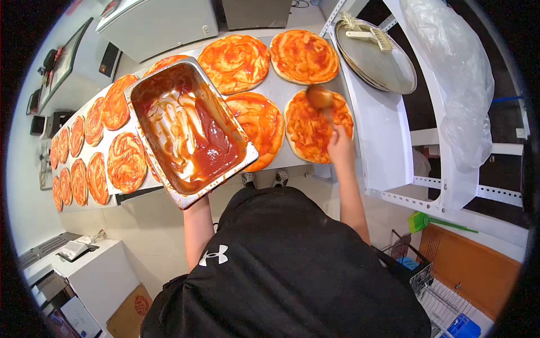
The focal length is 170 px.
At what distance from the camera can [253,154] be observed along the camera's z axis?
281 mm

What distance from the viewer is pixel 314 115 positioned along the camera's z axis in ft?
1.63

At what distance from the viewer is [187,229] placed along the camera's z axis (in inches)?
12.52

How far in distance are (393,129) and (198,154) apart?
2.086 feet

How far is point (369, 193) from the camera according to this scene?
51.4 cm

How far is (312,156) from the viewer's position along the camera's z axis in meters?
0.51

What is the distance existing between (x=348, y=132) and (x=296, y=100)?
0.641 ft

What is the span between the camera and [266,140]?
0.49m

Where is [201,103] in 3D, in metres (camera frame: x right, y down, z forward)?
(-0.141, -0.152, 0.303)

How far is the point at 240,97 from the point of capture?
467 millimetres

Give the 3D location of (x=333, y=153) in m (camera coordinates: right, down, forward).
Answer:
(0.143, -0.060, 0.381)

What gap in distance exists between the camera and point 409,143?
1.692 feet

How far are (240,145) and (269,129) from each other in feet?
0.73

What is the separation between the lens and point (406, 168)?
1.693 feet

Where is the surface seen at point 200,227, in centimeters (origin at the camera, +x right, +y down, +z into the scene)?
(-14.3, 9.8, 31.9)
